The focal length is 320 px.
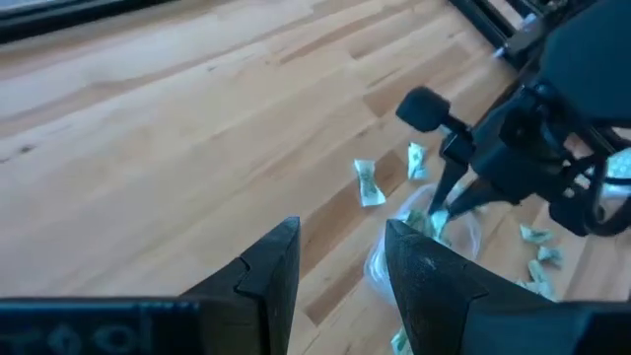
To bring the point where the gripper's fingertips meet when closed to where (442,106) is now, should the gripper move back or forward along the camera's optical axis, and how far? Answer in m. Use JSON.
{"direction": "forward", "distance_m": 0.169}

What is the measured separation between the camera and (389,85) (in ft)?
1.59

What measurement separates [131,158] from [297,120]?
187mm

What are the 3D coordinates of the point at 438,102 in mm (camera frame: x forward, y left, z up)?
(280, -106, 69)

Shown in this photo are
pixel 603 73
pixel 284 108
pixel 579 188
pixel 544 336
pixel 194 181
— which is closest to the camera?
pixel 544 336

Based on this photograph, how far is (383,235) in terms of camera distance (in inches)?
14.83

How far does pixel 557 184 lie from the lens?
238mm

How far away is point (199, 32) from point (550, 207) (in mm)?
424

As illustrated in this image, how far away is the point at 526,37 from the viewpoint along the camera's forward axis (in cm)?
64.6

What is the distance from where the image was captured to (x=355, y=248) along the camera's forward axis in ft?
1.18

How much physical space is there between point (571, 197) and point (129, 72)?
0.44 meters

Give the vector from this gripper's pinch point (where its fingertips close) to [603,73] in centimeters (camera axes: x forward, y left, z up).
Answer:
(7.0, -15.2, 8.0)

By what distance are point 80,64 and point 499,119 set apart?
40.8cm

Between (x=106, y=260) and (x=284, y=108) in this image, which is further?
(x=284, y=108)

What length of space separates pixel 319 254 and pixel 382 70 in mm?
307

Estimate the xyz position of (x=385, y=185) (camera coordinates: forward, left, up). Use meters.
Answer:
(0.406, -0.085, -0.007)

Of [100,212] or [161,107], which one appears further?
[161,107]

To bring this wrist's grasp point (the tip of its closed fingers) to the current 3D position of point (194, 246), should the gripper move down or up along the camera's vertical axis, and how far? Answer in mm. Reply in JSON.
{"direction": "down", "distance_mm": 43}

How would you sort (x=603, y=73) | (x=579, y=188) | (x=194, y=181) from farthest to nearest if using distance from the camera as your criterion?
(x=194, y=181) → (x=579, y=188) → (x=603, y=73)

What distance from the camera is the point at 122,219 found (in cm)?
28.8

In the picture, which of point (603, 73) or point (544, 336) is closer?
point (544, 336)

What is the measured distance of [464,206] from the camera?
311 mm

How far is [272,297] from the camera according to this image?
6.5 centimetres

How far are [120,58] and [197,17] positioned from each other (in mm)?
114

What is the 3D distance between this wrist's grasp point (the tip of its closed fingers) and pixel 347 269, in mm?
249

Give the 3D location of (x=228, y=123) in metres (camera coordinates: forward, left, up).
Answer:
(0.363, 0.102, 0.065)

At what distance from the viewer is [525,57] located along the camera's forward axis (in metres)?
0.63
